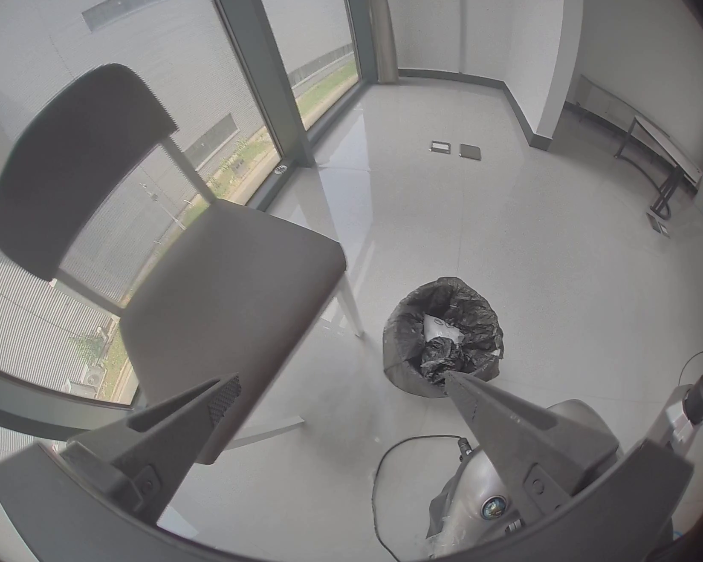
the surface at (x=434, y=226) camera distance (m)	0.842
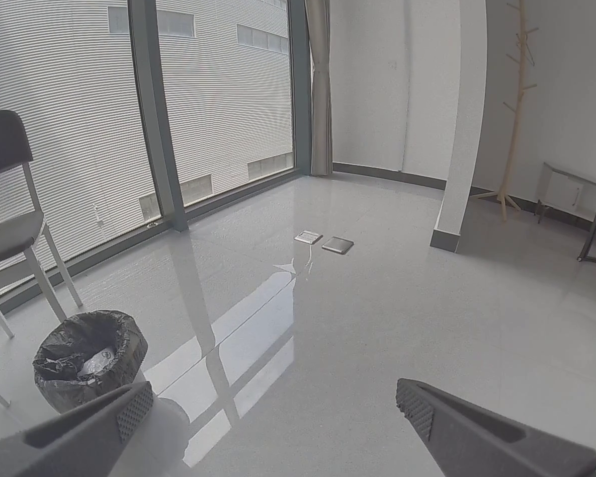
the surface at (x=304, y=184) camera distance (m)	2.249
